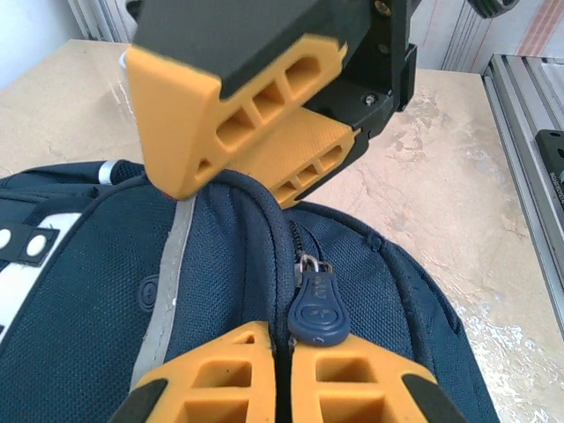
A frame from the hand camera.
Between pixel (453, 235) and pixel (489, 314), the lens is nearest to pixel (489, 314).
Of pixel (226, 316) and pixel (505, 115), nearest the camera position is pixel (226, 316).
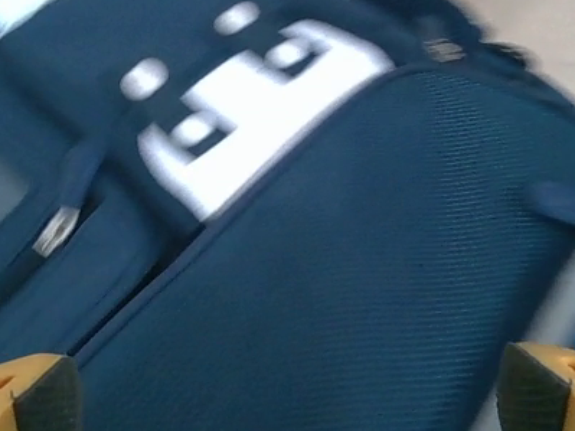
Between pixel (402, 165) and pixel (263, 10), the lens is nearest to pixel (402, 165).
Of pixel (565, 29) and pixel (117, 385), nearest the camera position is pixel (117, 385).
